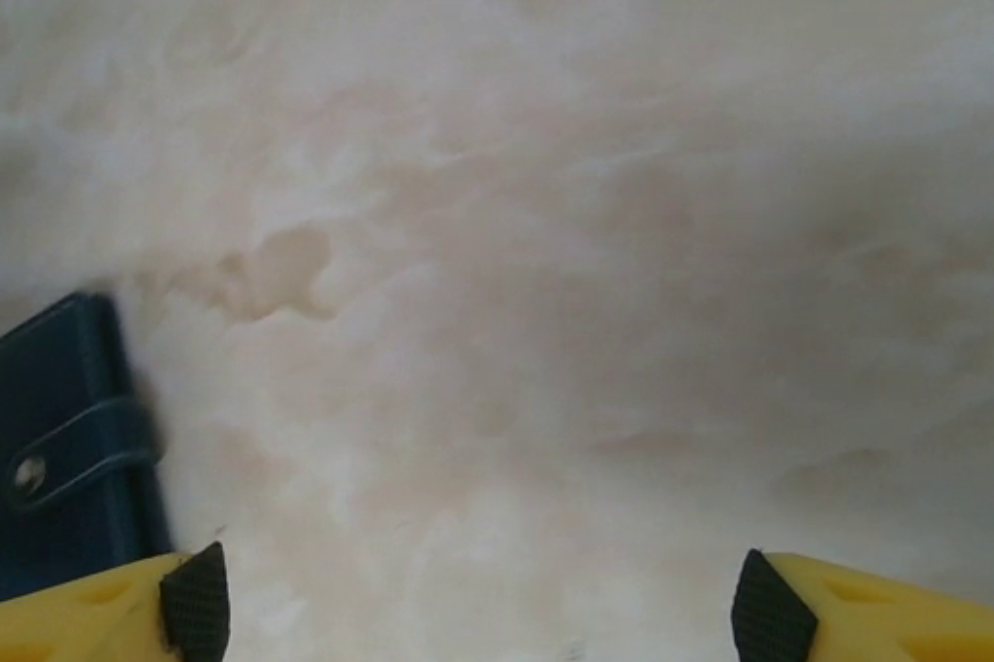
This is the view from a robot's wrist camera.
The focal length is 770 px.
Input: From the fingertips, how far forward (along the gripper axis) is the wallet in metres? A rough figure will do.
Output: 0.12
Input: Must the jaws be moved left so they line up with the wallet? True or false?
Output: true
